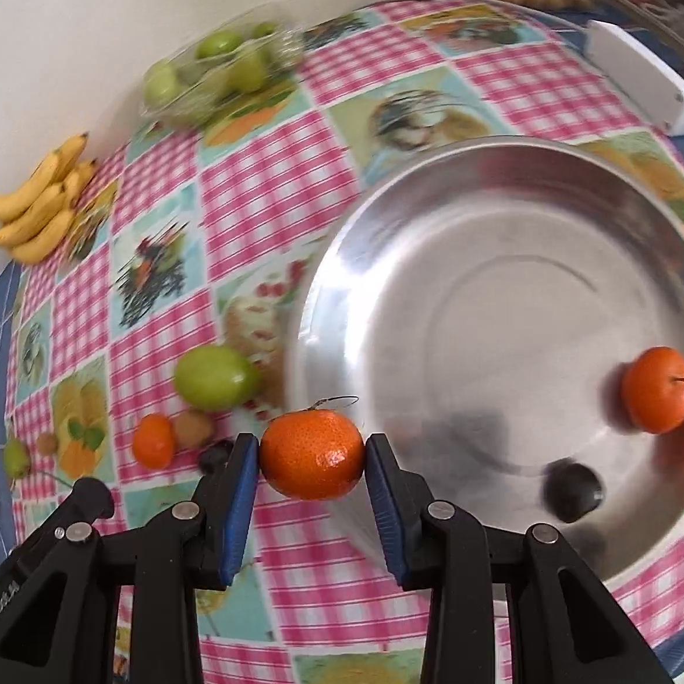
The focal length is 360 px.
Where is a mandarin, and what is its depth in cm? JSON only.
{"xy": [313, 454], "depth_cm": 11.0}
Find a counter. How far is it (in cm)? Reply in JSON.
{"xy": [310, 570], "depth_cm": 17.6}
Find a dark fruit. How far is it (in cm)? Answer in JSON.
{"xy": [573, 491], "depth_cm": 11.8}
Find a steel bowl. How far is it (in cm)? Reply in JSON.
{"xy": [426, 215], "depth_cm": 18.6}
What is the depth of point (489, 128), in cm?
19.2
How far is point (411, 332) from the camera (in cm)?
18.6
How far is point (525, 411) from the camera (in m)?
0.153
